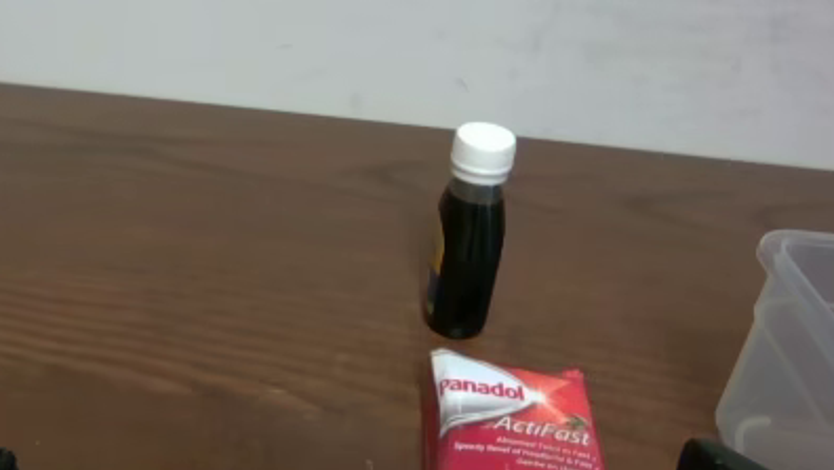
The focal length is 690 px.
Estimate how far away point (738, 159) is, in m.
0.566
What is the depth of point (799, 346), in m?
0.265
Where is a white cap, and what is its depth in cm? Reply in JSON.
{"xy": [483, 142], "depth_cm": 31.9}
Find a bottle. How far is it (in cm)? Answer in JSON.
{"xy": [468, 239], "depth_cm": 33.8}
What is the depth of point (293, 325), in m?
0.375
